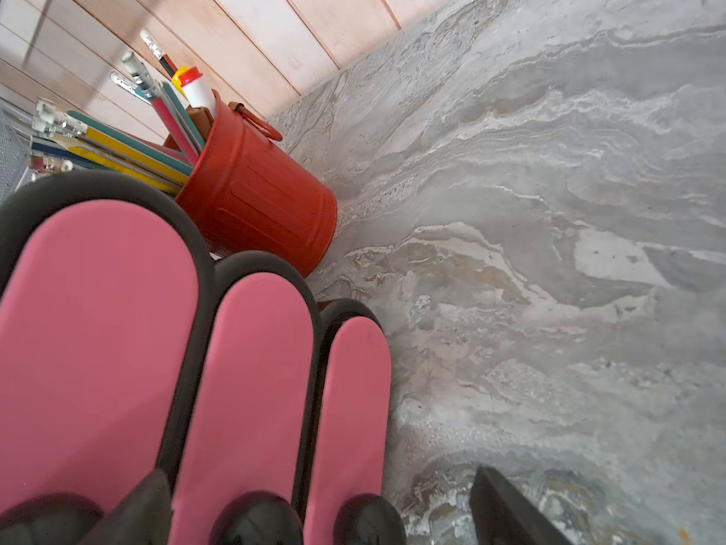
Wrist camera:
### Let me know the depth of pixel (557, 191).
19.6 cm

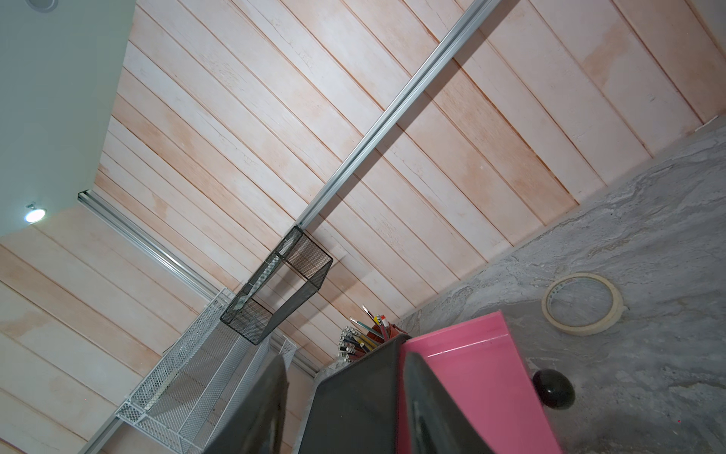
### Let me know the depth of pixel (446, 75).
46.9 cm

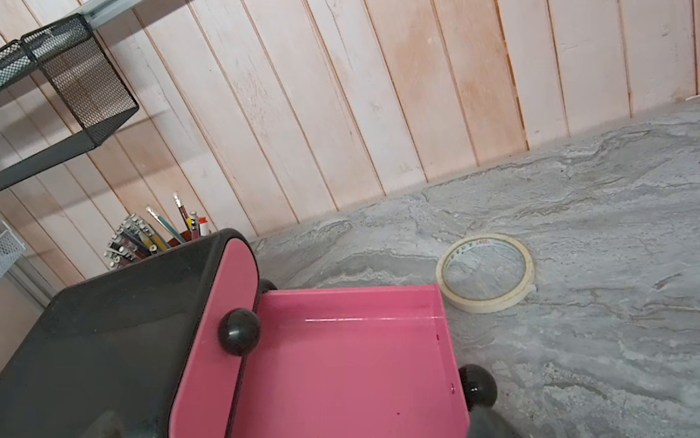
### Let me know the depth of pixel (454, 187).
59.7 cm

